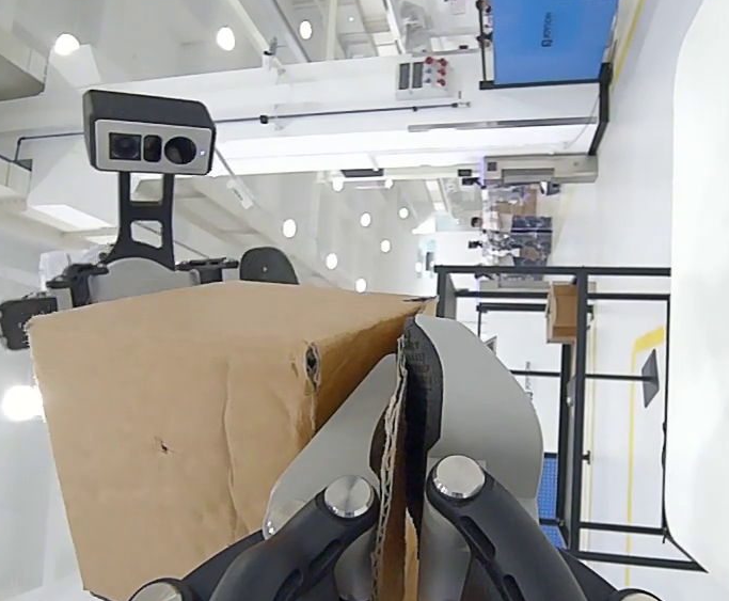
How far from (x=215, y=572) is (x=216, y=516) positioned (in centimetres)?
3.1

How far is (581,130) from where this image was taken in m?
3.93

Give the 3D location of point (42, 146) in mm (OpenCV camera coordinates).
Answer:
(-1993, -940, 3462)

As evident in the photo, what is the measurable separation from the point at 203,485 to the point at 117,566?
3.9cm

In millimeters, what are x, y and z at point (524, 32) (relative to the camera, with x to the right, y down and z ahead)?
(1097, -1867, 3579)

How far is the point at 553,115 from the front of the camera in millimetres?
3834

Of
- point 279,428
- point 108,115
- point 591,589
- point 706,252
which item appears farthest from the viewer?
point 706,252

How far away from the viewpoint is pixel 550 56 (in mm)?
3751

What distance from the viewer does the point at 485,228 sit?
5371mm

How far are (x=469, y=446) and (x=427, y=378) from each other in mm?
20

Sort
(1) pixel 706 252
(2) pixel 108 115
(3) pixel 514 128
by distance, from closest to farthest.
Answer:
(2) pixel 108 115
(1) pixel 706 252
(3) pixel 514 128

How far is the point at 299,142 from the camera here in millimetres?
3895

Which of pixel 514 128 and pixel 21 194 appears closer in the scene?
pixel 21 194

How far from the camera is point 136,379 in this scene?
0.11 m

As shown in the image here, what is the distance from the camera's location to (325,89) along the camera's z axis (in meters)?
3.83

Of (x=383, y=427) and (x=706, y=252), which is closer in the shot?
(x=383, y=427)

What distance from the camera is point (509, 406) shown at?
100mm

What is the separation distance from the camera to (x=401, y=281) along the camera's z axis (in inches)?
229.75

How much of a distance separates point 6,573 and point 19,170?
244.9cm

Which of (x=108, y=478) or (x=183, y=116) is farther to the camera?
(x=183, y=116)

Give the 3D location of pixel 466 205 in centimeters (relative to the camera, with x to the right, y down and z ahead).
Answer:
(106.8, -100.4, 551.3)

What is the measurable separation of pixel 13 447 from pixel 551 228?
465.5cm

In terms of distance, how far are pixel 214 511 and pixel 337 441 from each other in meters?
0.04
